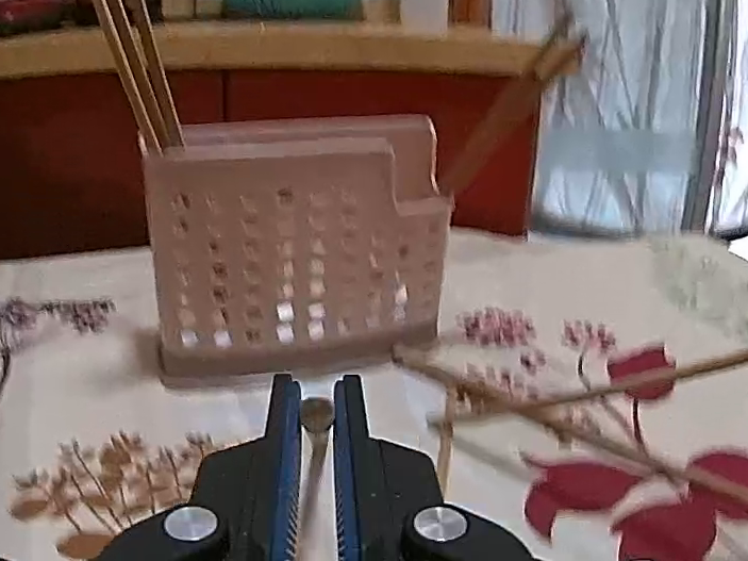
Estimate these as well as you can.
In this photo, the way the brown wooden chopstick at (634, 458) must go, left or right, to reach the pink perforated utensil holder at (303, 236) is left.
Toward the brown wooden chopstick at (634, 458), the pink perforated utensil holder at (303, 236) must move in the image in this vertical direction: down.
